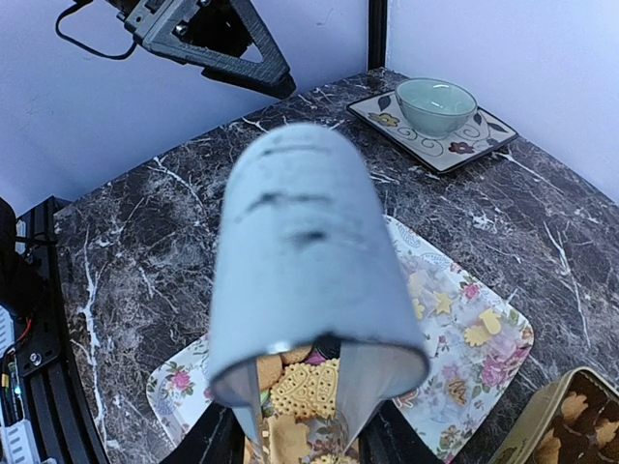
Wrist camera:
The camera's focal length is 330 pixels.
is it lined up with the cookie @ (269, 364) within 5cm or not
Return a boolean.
false
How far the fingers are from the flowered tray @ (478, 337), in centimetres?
23.0
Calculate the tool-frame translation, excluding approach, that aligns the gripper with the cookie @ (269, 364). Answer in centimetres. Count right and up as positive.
[-2.6, -11.3]
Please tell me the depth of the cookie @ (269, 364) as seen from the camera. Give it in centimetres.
24.7
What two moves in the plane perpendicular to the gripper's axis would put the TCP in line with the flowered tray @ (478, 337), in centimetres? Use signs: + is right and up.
[15.7, -10.8]
